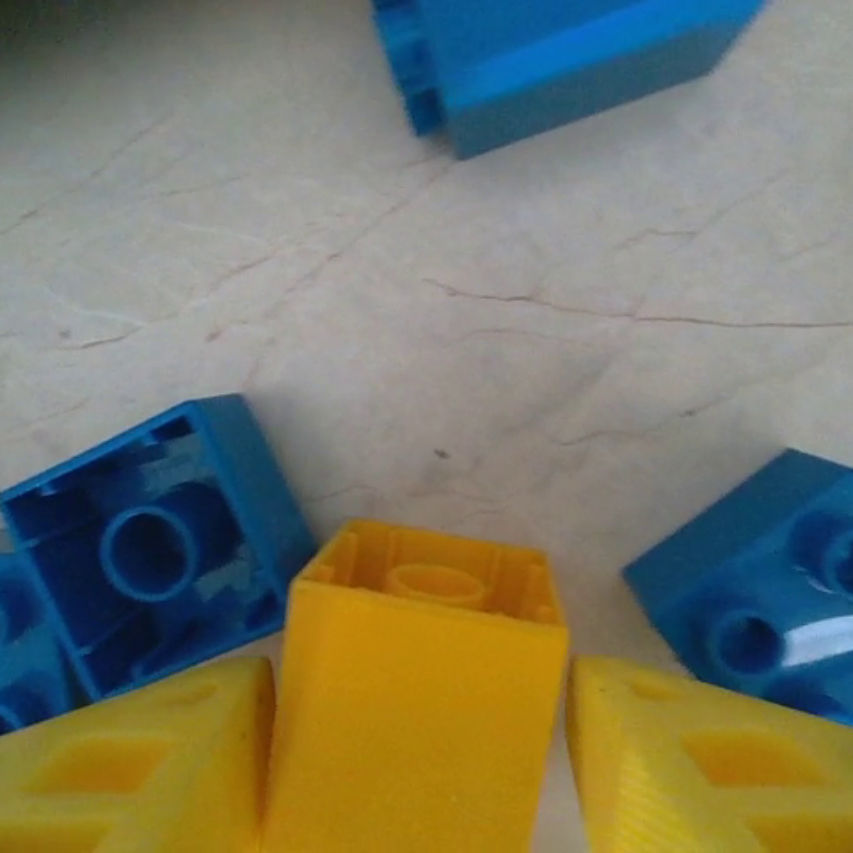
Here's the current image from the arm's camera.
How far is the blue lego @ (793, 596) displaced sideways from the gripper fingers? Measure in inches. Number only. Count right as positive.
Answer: 1.9
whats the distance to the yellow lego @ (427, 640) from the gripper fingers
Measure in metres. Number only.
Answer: 0.021
